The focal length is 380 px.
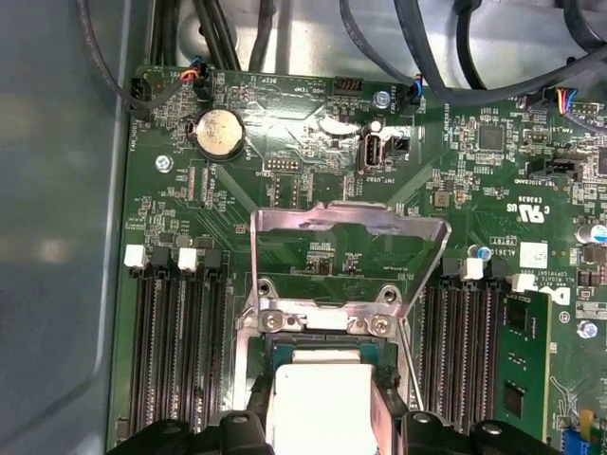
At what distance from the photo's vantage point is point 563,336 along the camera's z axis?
0.172 m

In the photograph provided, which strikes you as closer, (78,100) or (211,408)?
(78,100)

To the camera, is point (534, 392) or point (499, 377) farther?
point (499, 377)

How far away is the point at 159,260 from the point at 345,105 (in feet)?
0.343

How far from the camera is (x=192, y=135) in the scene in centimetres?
16.1

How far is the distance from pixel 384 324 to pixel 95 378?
0.121 metres

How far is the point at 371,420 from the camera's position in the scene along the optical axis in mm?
141

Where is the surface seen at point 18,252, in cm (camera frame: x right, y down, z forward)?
(-8.0, 0.6, 10.5)

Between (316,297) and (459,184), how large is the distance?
0.273 ft

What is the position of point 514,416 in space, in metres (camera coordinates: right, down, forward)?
(0.086, 0.075, 0.151)

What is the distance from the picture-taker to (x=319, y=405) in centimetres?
14.6

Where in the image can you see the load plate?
[351,221]

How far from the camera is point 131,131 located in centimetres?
16.4

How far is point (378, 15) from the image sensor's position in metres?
0.186

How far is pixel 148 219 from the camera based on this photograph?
164 mm

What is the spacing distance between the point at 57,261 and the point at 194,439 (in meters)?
0.074

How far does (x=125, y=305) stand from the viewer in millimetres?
160

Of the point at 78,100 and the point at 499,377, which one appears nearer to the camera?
the point at 78,100
